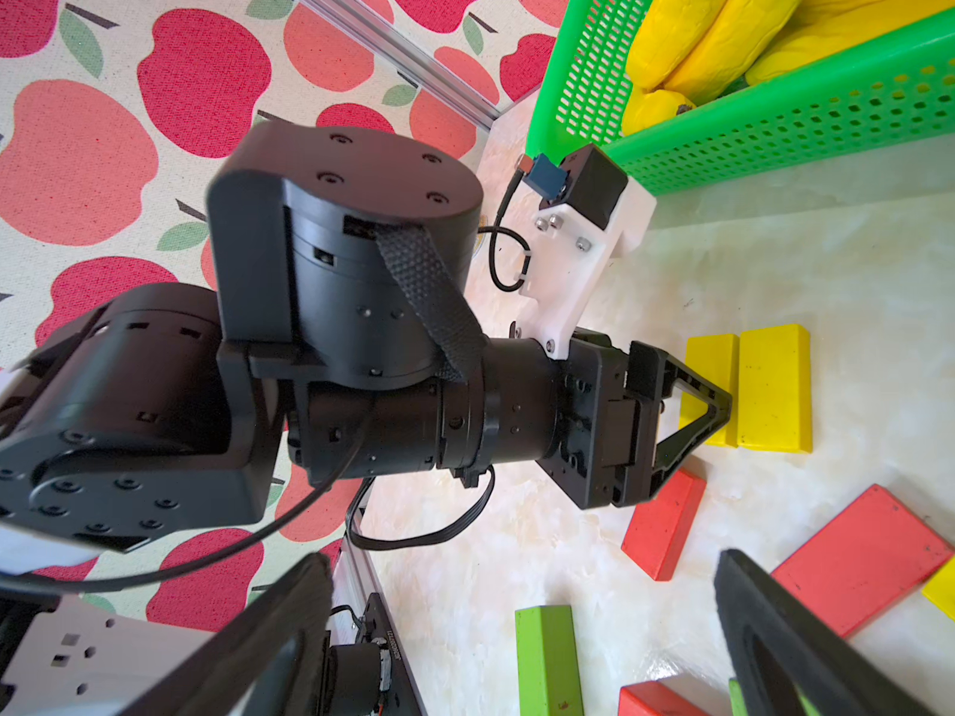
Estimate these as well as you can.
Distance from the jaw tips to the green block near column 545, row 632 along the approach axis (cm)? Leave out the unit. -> 9.8
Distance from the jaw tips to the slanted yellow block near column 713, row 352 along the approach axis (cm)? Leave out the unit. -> 14.8
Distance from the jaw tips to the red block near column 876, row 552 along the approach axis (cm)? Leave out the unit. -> 4.8
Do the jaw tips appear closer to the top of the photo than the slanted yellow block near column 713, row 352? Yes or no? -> no
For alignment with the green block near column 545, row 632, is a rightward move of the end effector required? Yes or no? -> yes
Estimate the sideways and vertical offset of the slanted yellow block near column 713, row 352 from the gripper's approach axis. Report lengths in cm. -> right 11.3 / down 2.1
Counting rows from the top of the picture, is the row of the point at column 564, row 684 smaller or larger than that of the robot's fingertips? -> larger
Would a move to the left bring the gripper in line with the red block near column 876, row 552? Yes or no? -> no
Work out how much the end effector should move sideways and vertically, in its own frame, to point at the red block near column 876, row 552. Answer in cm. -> right 14.3 / down 5.3
